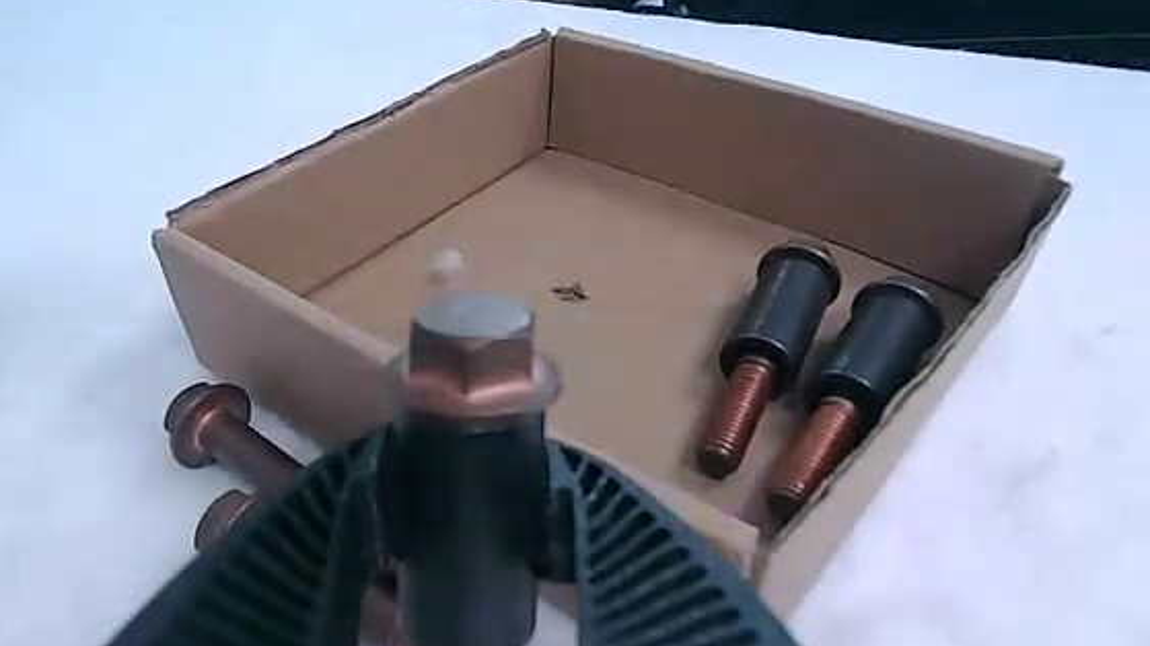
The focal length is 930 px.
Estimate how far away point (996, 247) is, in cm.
26.6
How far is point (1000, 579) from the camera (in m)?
0.20
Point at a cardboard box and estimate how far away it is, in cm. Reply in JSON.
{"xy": [626, 173], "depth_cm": 35.3}
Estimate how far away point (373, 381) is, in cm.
21.6
